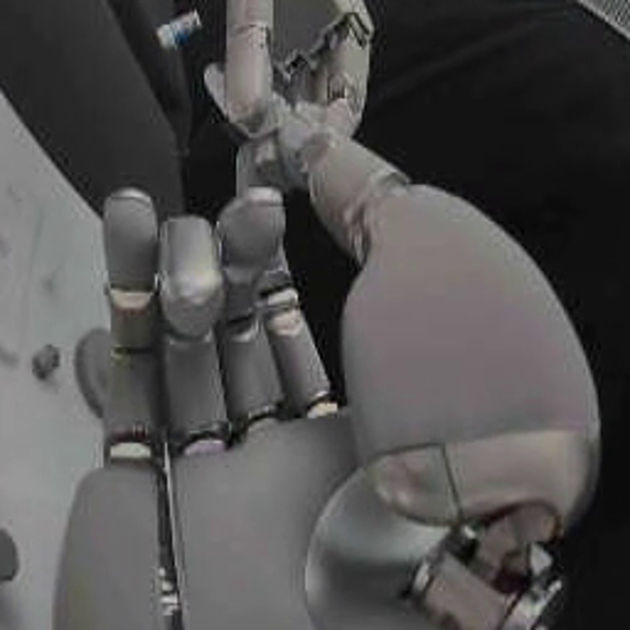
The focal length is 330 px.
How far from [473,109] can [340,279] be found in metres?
0.607

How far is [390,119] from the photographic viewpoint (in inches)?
36.17

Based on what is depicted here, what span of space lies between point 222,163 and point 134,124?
1.865ft

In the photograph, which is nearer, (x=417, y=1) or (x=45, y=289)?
(x=45, y=289)

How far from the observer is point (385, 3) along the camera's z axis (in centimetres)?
114.3

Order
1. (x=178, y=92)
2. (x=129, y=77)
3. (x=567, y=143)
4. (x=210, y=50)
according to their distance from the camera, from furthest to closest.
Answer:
(x=210, y=50) > (x=178, y=92) > (x=567, y=143) > (x=129, y=77)

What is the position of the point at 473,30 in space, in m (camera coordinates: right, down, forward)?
(0.618, -0.857, 0.976)

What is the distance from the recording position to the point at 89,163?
30.4cm

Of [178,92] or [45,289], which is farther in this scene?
[178,92]

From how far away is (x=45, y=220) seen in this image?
0.211 meters

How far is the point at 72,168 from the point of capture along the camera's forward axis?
26.8cm

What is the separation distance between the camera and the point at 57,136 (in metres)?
0.249

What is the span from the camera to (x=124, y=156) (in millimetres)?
406

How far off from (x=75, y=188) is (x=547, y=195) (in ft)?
3.195

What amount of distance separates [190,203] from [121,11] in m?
0.508

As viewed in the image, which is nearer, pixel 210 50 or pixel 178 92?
pixel 178 92

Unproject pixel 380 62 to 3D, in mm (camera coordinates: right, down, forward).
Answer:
(230, -713, 1013)

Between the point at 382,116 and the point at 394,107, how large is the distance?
0.053 m

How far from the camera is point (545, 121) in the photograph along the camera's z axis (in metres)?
0.780

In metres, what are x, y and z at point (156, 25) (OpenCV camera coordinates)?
(-0.506, -0.671, 0.777)

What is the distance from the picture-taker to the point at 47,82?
0.787 feet

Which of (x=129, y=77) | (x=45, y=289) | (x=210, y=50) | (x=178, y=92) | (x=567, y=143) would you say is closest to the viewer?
(x=45, y=289)

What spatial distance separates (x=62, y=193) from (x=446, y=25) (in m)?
1.353
